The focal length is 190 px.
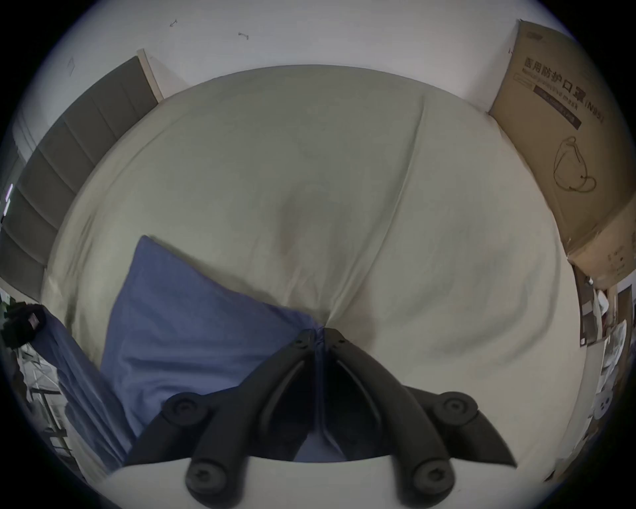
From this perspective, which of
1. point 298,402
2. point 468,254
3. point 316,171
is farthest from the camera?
point 316,171

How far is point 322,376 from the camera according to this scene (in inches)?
3.40

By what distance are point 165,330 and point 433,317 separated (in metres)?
0.20

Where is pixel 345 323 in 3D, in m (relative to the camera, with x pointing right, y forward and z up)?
(0.017, 0.112, -0.043)

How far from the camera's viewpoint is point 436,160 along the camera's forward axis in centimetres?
17.7

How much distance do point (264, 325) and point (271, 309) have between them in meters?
0.01

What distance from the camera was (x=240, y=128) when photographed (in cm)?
21.2

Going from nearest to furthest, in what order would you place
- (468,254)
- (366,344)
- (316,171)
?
(366,344), (468,254), (316,171)

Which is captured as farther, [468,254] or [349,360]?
[468,254]

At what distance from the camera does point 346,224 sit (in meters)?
0.14

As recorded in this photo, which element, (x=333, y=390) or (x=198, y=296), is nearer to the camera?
(x=333, y=390)

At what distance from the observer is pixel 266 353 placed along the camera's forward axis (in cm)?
10.6

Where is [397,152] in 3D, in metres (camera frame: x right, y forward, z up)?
(0.090, 0.180, 0.116)

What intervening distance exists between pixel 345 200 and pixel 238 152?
140 mm

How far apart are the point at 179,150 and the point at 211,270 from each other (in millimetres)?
230

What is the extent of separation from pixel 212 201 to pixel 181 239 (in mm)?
46

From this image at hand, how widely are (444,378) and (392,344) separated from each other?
0.167 ft

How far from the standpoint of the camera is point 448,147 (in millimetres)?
193

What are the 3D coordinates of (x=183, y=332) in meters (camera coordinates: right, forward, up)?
(-0.101, 0.111, -0.058)

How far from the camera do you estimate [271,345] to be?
108mm

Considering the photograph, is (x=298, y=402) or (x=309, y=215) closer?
(x=298, y=402)

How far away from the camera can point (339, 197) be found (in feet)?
0.50

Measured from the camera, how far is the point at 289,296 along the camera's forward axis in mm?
120
